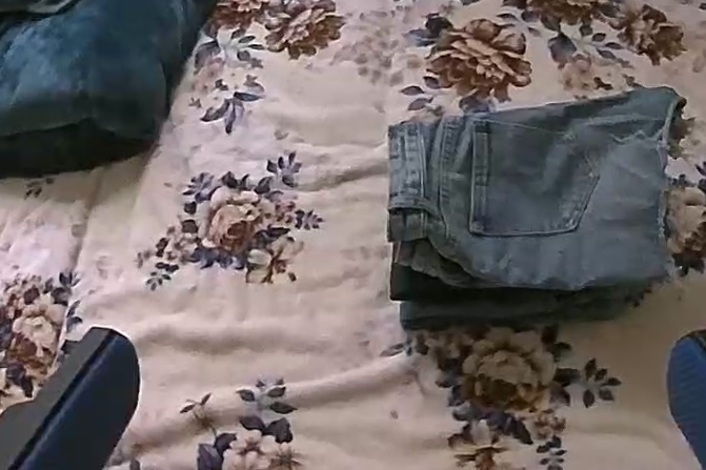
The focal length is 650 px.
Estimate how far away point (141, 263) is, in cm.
77.1
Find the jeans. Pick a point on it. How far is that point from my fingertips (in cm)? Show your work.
Where the fingertips would meet: pixel (398, 313), depth ~ 13.1 cm
Jeans: pixel (520, 215), depth ~ 65.7 cm
Forward = object depth - fingertip depth = 65.7 - 13.1 = 52.6 cm
Right of the fingertips ~ 12.4 cm
Down from the fingertips ~ 3.8 cm
Total distance = sqrt(forward**2 + right**2 + down**2) = sqrt(52.6**2 + 12.4**2 + 3.8**2) = 54.2 cm
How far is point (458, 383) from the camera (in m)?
0.649
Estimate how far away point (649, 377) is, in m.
0.632
